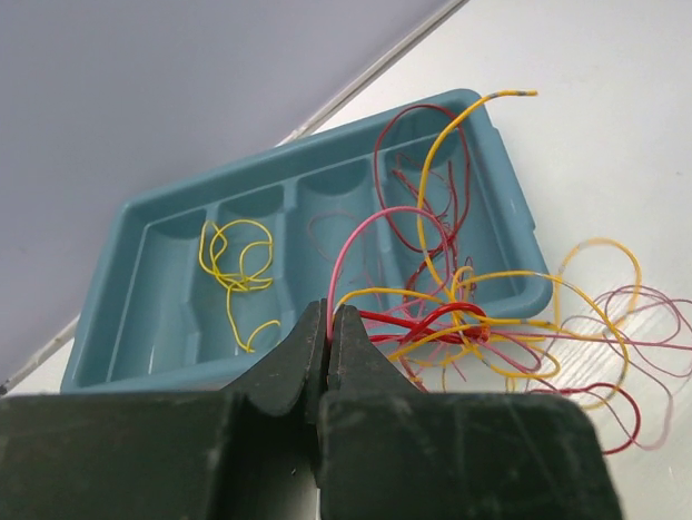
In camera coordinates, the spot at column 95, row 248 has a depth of 64.1cm.
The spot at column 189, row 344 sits 49.4cm from the camera.
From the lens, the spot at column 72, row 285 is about 65.1cm away.
